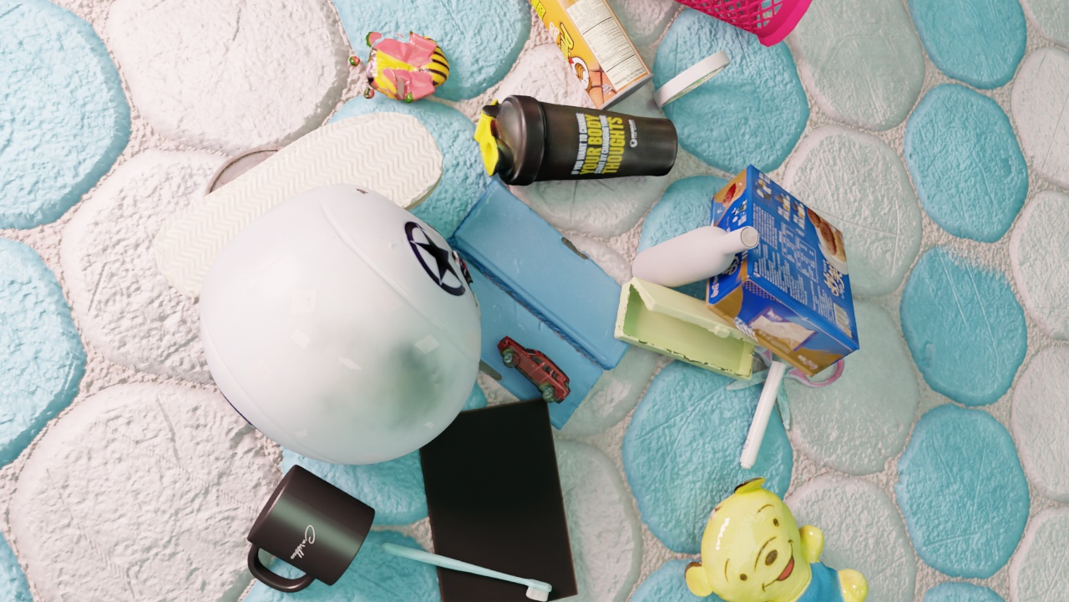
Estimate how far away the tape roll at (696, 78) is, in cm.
89.7
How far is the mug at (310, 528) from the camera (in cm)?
71.4
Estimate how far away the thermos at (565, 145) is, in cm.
84.4
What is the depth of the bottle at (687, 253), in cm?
81.1
